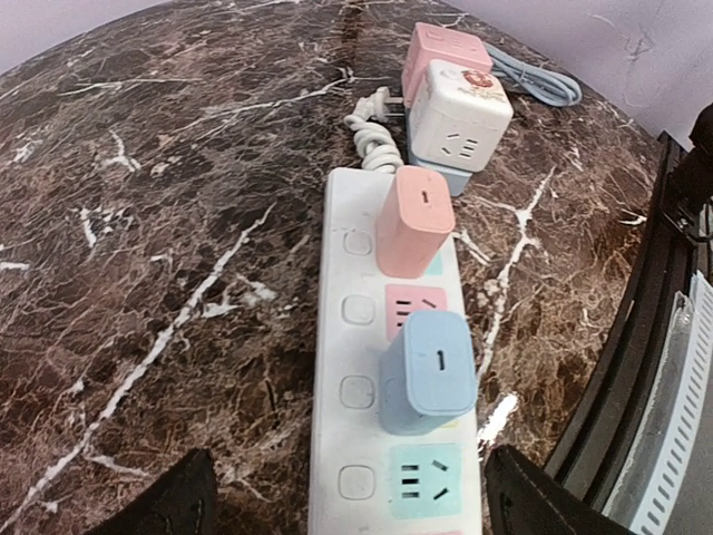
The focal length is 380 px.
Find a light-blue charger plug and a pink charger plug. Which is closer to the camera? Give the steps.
Light-blue charger plug: at (427, 367), depth ≈ 13.4 cm
Pink charger plug: at (417, 220), depth ≈ 17.1 cm
Compare the depths: 13.4 < 17.1
Answer: light-blue charger plug
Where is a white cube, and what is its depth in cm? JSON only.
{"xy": [461, 112], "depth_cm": 22.0}
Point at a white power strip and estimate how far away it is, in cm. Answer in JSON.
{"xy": [377, 482], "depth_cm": 14.7}
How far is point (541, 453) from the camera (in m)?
0.189
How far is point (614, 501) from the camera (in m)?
0.171
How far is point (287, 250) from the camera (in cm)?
23.9
